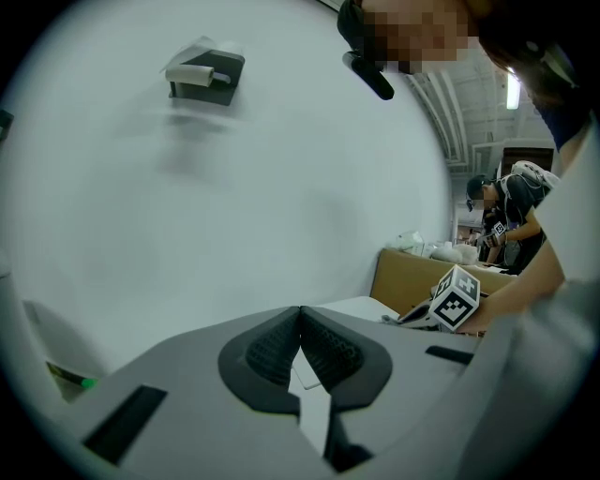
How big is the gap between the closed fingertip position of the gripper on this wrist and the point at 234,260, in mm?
297

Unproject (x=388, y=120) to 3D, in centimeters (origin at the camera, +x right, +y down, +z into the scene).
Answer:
(51.1, -68.0, 59.0)

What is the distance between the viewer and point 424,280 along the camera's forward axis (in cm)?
45.5

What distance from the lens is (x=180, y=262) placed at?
28.4cm

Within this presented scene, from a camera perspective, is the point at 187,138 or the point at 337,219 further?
the point at 337,219

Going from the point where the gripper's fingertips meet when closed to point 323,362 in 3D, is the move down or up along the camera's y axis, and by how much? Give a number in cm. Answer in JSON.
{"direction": "down", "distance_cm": 2.8}

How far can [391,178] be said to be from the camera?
621mm

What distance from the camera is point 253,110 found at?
30.5 centimetres

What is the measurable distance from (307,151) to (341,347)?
467 millimetres

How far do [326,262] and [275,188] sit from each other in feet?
0.996

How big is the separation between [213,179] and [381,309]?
0.588m

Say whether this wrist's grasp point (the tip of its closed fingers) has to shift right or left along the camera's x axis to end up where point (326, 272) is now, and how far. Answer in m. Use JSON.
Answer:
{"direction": "right", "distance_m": 0.091}

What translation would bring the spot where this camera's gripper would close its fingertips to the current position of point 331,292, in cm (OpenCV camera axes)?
(11.8, 16.1, 42.1)

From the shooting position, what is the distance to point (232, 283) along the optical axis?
13.91 inches

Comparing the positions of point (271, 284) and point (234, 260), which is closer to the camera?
point (234, 260)

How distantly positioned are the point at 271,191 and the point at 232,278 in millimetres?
257

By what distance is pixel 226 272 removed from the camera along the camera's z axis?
1.122ft

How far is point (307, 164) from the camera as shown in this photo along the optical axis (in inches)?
15.88

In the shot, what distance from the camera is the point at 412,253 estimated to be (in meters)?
0.538

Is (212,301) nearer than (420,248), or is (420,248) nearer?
(212,301)

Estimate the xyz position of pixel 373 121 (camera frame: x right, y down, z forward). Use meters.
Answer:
(0.362, -0.575, 0.528)

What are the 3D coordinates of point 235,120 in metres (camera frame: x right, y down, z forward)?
(-0.168, -0.313, 0.291)

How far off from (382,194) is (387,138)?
0.331 metres

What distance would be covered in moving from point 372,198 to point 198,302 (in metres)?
0.728

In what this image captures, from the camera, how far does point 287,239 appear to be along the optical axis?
16.20 inches
